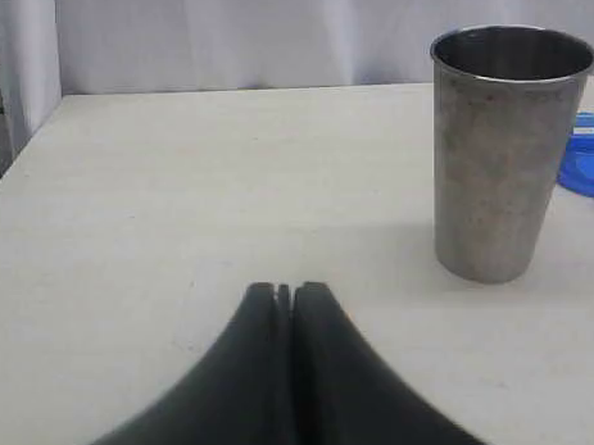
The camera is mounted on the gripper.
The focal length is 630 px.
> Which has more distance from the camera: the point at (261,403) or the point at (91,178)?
The point at (91,178) is more distant.
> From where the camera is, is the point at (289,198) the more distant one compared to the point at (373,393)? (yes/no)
yes
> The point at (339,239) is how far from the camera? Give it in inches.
Estimated at 17.8 inches.
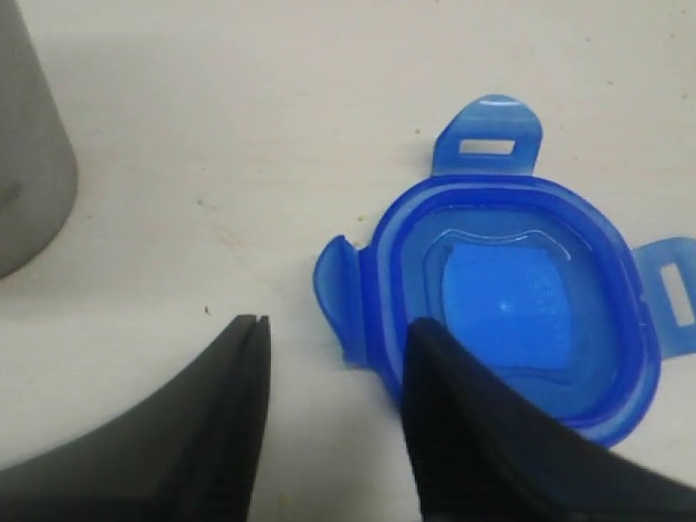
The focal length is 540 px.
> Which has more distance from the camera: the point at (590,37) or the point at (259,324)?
The point at (590,37) is more distant.
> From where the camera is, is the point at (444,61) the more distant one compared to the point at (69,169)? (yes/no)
yes
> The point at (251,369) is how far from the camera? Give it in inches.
Estimated at 3.9 inches.
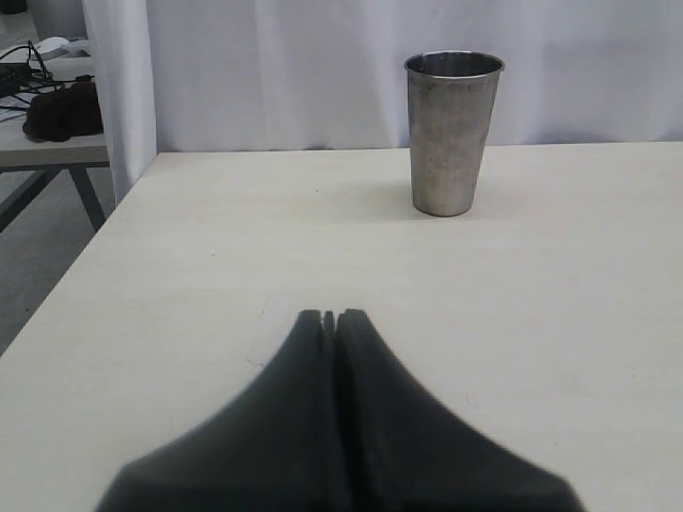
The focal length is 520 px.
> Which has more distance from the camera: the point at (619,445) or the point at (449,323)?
The point at (449,323) is more distant.
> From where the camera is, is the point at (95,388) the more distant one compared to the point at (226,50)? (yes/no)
no
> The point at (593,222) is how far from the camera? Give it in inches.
Estimated at 20.0 inches.
